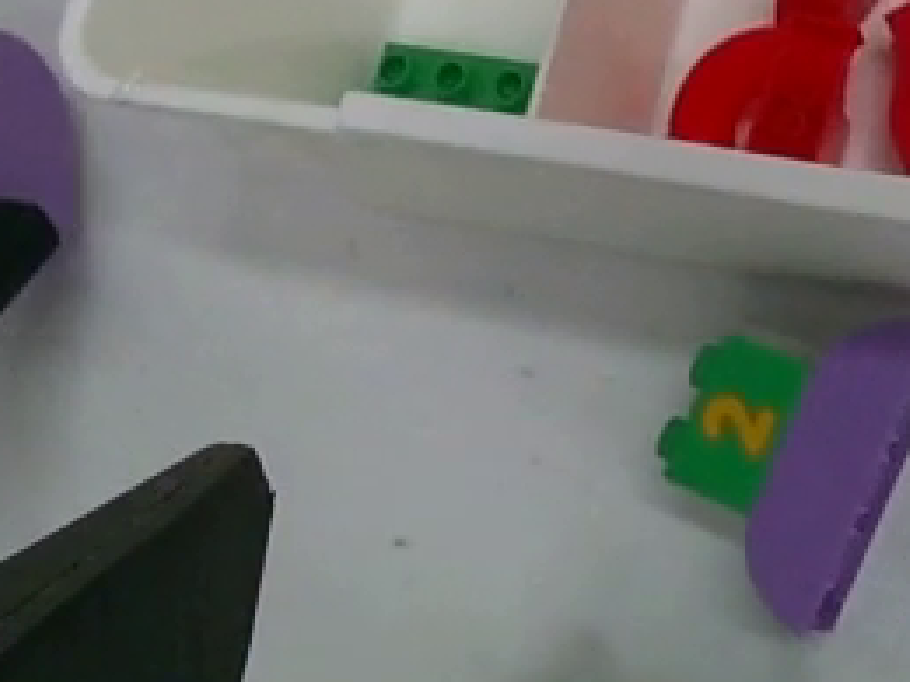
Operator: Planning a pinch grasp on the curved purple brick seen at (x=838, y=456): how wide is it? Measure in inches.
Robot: 0.8 inches
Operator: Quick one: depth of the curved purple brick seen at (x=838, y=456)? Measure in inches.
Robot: 10.3 inches
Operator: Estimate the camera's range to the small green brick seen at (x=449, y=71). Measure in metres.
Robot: 0.325 metres
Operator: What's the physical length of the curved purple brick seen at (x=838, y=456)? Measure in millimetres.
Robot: 60 millimetres
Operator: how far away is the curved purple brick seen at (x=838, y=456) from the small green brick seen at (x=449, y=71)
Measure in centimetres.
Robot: 13.3 centimetres
